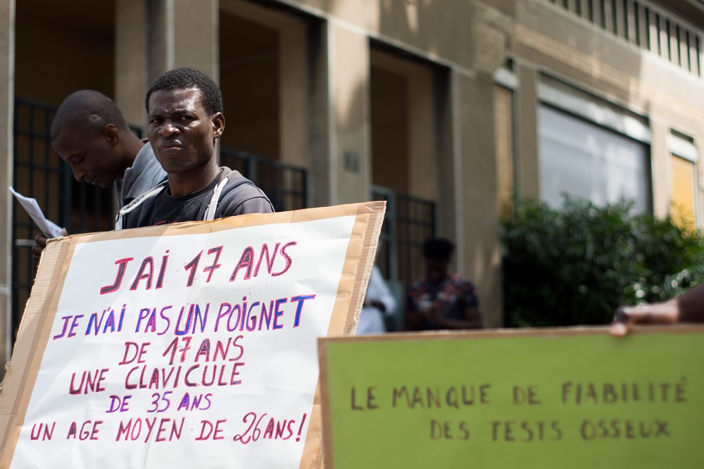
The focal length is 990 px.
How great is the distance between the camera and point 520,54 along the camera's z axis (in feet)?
39.1

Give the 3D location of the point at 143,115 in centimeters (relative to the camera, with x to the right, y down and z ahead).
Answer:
(-163, -92, 772)

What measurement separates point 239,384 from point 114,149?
1490 millimetres

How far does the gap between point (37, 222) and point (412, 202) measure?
7732mm

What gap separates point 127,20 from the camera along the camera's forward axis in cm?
796

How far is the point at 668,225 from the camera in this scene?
11953 millimetres

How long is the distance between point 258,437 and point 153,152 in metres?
1.21

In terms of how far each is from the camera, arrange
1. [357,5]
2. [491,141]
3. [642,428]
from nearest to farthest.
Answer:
[642,428] → [357,5] → [491,141]

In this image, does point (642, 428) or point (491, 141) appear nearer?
point (642, 428)

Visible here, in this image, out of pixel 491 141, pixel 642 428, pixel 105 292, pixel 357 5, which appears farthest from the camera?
pixel 491 141

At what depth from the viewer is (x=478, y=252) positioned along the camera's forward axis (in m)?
10.9

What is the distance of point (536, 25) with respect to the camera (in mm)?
12328

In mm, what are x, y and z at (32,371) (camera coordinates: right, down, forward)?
(-952, 407, 2953)

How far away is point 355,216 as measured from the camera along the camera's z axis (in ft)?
9.14

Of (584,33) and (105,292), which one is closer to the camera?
(105,292)

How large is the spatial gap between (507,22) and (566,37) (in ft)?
4.93

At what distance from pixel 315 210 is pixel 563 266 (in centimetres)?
848

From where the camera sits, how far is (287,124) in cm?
935

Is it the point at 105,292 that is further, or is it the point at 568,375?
the point at 105,292

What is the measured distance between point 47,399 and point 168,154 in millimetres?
830

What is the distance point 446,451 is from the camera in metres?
2.02

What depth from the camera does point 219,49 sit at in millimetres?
12117

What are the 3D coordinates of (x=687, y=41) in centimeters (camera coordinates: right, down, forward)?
(531, -305, 1567)
